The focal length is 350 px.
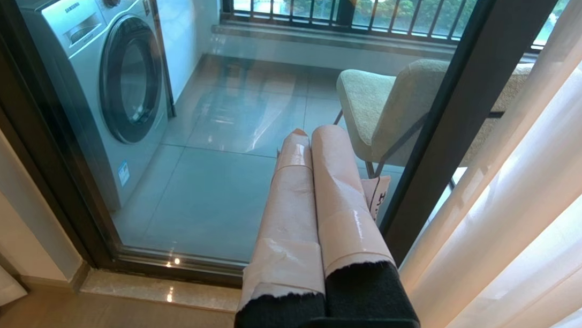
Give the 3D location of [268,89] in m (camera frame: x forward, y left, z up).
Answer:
(0.730, 0.049, 0.158)

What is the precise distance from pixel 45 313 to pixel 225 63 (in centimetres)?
109.8

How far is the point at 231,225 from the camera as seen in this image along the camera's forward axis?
108.5 cm

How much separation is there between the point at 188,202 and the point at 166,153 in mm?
195

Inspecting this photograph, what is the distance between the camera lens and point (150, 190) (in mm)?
1002

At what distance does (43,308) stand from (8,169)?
24.23 inches

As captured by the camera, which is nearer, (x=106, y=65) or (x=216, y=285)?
(x=106, y=65)

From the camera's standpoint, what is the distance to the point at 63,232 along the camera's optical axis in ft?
3.44

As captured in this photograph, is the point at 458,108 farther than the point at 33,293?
No

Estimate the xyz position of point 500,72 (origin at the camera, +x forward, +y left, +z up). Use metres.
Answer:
(0.622, -0.377, 0.166)

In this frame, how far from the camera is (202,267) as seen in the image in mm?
1226

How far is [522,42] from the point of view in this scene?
1.914 ft

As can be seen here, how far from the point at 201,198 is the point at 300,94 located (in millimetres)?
470

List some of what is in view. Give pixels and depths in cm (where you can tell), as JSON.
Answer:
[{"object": "sheer", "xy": [537, 183]}, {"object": "marble threshold", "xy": [152, 291], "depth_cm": 120.8}, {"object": "washing machine", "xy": [109, 75], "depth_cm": 73.7}]

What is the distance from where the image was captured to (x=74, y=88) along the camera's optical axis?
761 millimetres

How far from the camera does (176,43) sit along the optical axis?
678 millimetres

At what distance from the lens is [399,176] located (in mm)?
850
